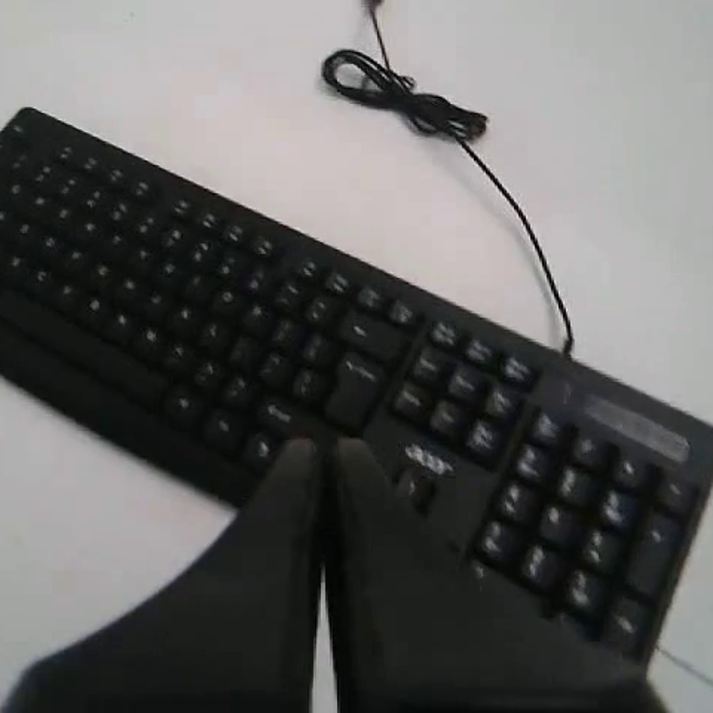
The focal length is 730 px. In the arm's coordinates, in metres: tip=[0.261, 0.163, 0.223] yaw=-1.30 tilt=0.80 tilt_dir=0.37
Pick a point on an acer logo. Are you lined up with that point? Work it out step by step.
Acer logo: pixel (428, 462)
Spot straight below the gripper: (354, 625)
Gap right in the picture ≈ 0.036 m
Gap up in the picture ≈ 0.069 m
Picture right, in the arm's axes = (cos(yaw), sin(yaw)) = (cos(-1.30), sin(-1.30)) = (0.267, -0.964)
Picture up, in the arm's axes = (-sin(yaw), cos(yaw)) = (0.964, 0.267)
Move = gap right * picture right + gap up * picture up = 0.036 * (0.267, -0.964) + 0.069 * (0.964, 0.267) = (0.076, -0.016) m
Goal = tip + move = (0.261, 0.163) + (0.076, -0.016) = (0.337, 0.147) m
Length of the move = sqrt(0.076^2 + (-0.016)^2) = 0.078 m
Lined up (within 0.02 m)? 0.078 >= 0.02, so no
